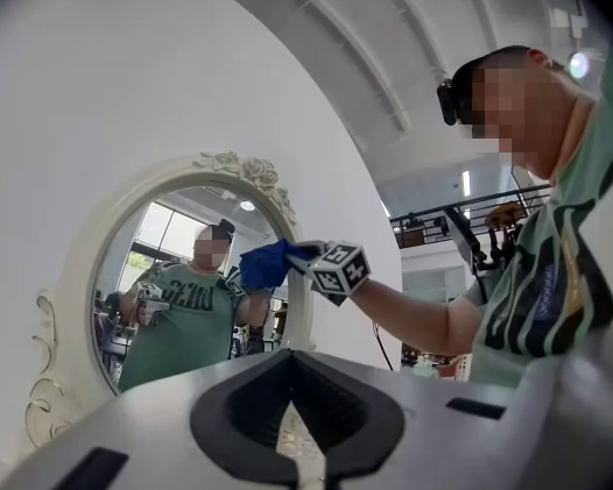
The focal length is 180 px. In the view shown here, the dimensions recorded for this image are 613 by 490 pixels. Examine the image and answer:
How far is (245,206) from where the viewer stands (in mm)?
449

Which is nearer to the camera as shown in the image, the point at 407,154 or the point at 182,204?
the point at 182,204

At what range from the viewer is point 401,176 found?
15.350 feet

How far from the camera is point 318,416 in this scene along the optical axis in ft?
0.23

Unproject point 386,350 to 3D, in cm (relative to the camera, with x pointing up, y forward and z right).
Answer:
(-71.2, 103.6, 56.4)

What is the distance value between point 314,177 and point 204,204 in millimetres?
463

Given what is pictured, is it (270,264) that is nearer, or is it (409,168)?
(270,264)

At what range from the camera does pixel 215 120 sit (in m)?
0.39

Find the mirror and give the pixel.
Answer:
[167,304]

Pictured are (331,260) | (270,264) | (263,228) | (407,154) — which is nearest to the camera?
(331,260)

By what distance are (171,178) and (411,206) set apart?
620.7 cm

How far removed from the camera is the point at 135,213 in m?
0.23

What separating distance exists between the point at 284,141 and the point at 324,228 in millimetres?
357

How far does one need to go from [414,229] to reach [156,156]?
4584 mm

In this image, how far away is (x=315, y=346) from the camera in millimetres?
464

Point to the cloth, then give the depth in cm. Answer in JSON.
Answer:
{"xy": [263, 264], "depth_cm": 38.8}

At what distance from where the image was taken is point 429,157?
4.20m

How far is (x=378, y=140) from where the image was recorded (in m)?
4.40

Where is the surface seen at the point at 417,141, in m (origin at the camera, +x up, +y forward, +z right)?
(2.867, 4.145, 3.049)
